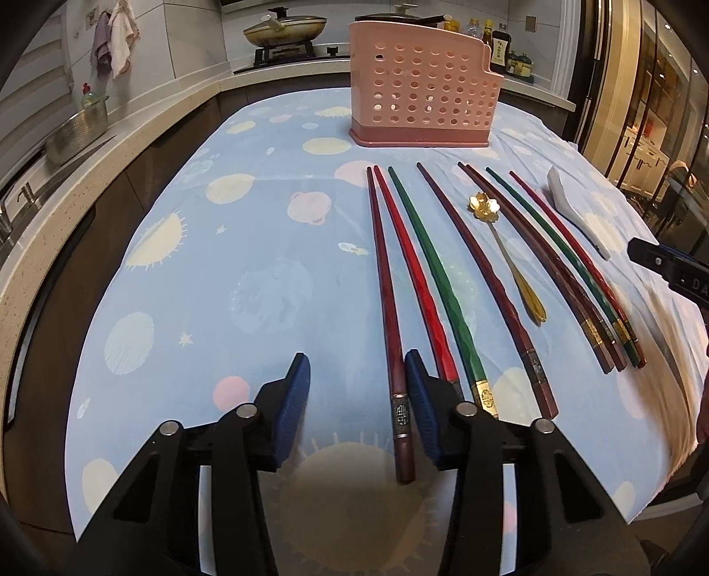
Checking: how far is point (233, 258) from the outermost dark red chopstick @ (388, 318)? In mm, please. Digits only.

109

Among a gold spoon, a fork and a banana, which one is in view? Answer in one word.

Spoon

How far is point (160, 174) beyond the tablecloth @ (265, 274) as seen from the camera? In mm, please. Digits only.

229

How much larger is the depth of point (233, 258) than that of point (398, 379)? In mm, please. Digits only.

51

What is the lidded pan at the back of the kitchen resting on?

The lidded pan is resting on the stove.

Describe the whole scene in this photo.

A gripper with two dark fingers reaches over a table in a kitchen, where several chopsticks, a gold spoon and a pink perforated basket sit on a patterned cloth. Behind the table, a counter curves around with a stove, pans and bottles. Cloths hang on the tiled wall at the left.

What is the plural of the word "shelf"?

Shelves

